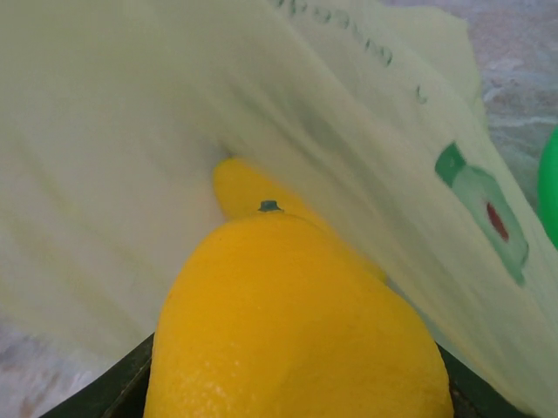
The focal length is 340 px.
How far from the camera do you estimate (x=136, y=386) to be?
0.201 ft

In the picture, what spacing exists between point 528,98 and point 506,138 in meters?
0.046

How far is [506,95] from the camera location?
272 mm

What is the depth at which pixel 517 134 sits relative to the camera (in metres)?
0.257

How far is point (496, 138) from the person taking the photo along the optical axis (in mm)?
257

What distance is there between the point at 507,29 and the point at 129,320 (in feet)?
1.281

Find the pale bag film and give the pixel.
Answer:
(105, 131)

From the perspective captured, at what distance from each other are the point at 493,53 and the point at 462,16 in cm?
5.2

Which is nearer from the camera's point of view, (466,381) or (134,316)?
(466,381)

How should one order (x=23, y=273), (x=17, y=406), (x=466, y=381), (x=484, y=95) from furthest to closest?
1. (x=484, y=95)
2. (x=23, y=273)
3. (x=17, y=406)
4. (x=466, y=381)

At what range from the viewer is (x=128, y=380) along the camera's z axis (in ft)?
0.201

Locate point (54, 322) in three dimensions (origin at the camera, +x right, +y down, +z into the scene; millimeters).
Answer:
(-151, 75, 224)

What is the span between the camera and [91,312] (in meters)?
0.225

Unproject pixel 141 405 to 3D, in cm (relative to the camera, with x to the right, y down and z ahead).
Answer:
(-2.6, 3.7, 6.3)

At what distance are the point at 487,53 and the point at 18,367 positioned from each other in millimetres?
426

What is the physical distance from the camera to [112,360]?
0.212 metres

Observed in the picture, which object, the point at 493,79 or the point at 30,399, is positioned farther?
the point at 493,79

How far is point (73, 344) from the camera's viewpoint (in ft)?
0.713
